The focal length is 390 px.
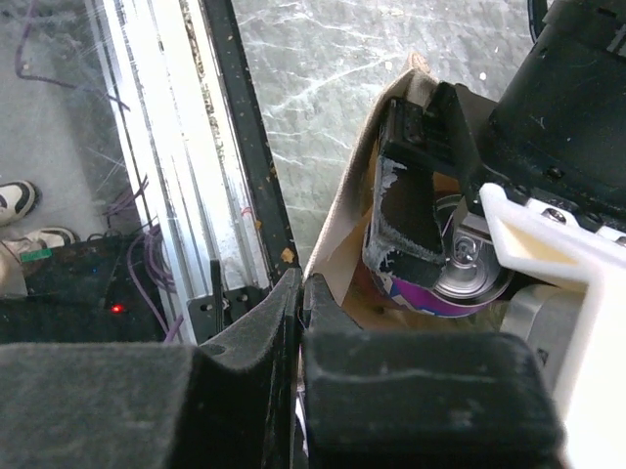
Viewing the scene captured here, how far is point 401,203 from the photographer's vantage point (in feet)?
0.43

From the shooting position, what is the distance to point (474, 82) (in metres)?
0.38

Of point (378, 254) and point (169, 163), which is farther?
point (169, 163)

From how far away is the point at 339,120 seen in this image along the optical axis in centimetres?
37.6

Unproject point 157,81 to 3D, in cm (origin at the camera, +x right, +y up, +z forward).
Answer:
(-15.9, 14.7, 37.3)

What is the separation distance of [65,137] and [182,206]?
102.5cm

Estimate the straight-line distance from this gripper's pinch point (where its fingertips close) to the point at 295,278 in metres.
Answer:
0.02

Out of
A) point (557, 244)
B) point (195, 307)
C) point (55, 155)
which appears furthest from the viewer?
point (55, 155)

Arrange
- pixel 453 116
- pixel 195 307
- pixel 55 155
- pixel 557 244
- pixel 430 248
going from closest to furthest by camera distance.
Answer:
pixel 557 244
pixel 430 248
pixel 453 116
pixel 195 307
pixel 55 155

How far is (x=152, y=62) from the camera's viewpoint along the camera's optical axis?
0.37 m

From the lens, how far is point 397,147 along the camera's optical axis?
143mm

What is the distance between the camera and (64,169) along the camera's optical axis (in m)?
1.14

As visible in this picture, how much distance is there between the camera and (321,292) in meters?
0.12

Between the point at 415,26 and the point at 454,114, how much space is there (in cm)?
28.0

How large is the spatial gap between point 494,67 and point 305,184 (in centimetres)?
22.1

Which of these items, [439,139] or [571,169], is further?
[439,139]

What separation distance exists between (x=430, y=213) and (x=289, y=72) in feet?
0.97

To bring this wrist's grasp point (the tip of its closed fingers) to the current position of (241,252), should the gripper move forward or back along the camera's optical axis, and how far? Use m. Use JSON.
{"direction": "forward", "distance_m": 0.224}

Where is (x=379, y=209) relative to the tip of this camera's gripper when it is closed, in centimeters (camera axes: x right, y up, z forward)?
(2.3, 2.4, -2.2)

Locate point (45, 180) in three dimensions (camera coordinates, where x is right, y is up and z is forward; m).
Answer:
(-0.821, 0.154, 1.137)

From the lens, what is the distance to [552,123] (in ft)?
0.36

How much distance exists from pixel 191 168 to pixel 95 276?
532 millimetres

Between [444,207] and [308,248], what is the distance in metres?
0.21

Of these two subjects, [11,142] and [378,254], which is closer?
[378,254]

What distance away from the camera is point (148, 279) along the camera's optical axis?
80.2cm

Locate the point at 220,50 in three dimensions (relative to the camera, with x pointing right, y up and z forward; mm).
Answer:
(-99, 181, 380)

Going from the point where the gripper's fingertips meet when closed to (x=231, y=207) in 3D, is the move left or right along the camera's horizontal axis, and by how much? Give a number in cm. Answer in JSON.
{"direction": "left", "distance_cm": 8.3}
